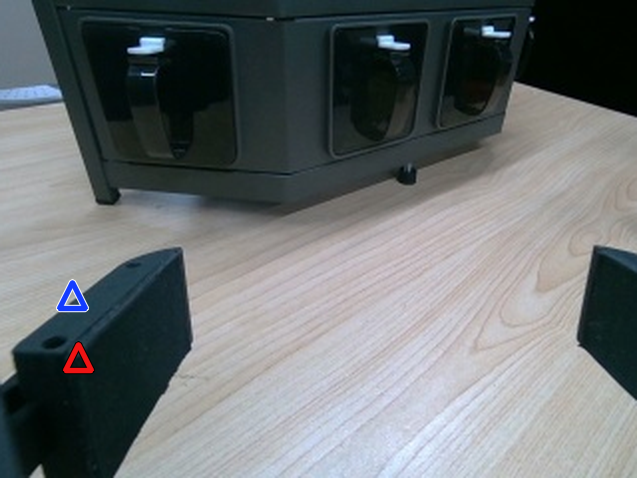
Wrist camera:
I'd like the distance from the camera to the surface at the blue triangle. 231 millimetres
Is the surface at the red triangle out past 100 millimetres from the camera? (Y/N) N
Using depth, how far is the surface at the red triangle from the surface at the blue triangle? 194 millimetres
